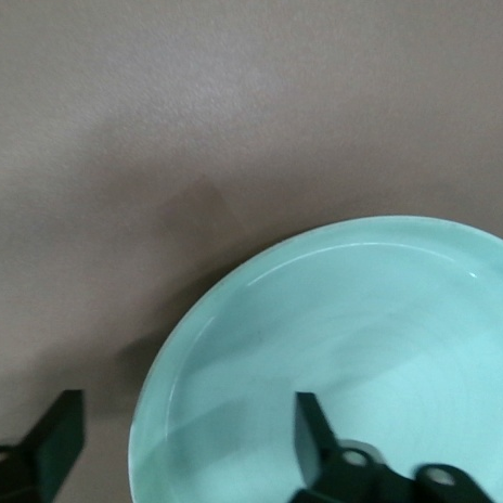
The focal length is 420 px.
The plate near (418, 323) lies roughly 0.095 m from the fingertips.
